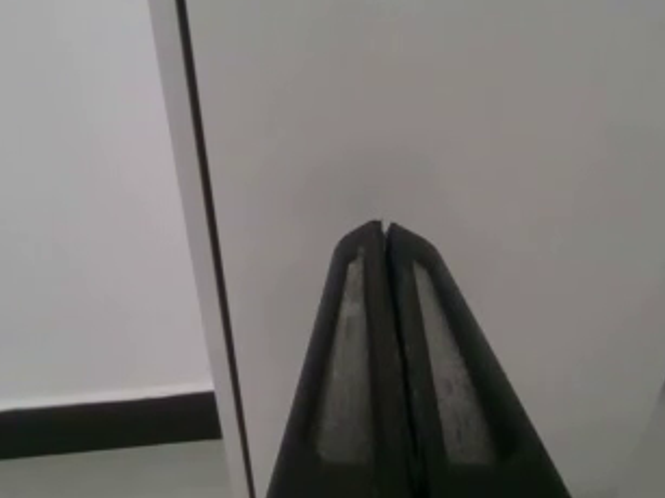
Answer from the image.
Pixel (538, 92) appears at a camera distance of 24.7 centimetres.
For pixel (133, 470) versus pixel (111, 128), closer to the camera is pixel (111, 128).
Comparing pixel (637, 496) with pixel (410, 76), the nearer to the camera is pixel (410, 76).
